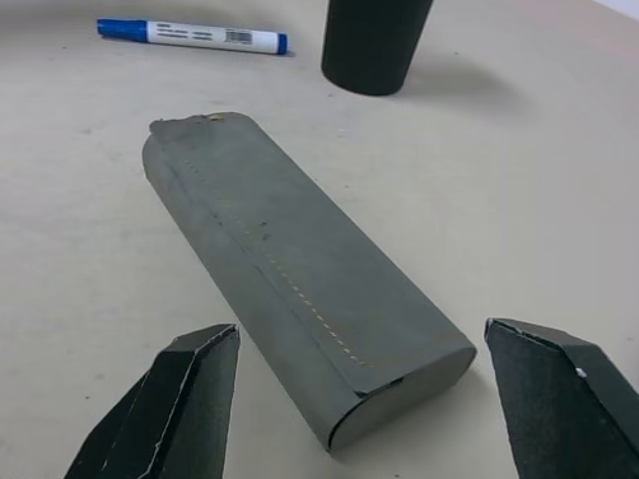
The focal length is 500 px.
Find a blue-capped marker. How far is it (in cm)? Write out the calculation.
Pixel: (140, 31)
Opposite edges: (96, 26), (286, 44)
Span in pixels = sqrt((286 - 96)^2 + (44 - 26)^2) = 191 px
Physical span: about 12.3 cm
Depth = focal length * physical span / span in pixels = 500 * 12.3 / 191 = 32.2 cm
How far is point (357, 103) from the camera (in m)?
0.315
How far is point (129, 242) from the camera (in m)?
0.200
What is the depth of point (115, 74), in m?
0.292
